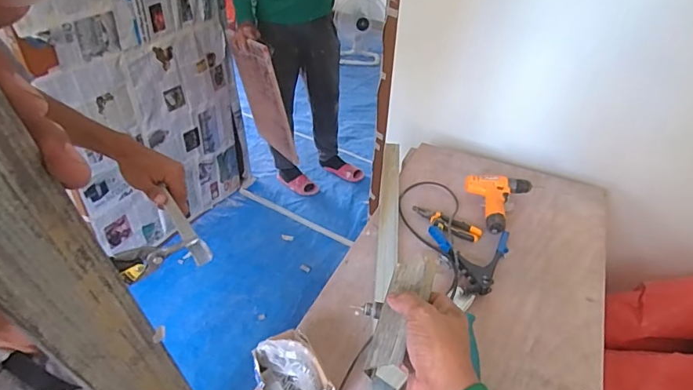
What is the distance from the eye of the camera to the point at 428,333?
1.364ft

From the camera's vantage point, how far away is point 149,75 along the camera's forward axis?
1.727 m

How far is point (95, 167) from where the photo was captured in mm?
1645

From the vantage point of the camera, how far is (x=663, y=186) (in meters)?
1.474

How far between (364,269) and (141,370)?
0.805 m

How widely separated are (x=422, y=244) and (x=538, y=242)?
313 millimetres

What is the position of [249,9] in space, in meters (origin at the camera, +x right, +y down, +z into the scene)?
(-0.369, -0.709, 1.848)

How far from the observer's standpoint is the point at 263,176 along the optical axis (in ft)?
8.277

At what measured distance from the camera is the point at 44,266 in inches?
8.74

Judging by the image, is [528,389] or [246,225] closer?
[528,389]

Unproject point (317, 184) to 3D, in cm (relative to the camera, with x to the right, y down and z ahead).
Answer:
(-14.9, -5.6, 249.7)

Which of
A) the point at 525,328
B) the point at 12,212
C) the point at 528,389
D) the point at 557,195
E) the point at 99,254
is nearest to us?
the point at 12,212

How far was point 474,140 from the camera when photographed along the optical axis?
1750 millimetres

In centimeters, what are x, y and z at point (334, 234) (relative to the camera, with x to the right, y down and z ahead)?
(-5.5, 18.8, 221.1)

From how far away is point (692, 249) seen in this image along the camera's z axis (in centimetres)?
144.5

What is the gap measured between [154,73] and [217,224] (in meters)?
0.737

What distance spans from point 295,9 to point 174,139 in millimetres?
715

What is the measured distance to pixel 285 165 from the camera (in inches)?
97.19

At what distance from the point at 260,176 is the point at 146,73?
91.5 cm

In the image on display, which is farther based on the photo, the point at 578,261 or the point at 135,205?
the point at 135,205

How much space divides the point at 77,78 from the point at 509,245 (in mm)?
1376

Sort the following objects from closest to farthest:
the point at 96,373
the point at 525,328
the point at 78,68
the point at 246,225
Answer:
the point at 96,373, the point at 525,328, the point at 78,68, the point at 246,225

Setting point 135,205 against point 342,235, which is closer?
point 135,205
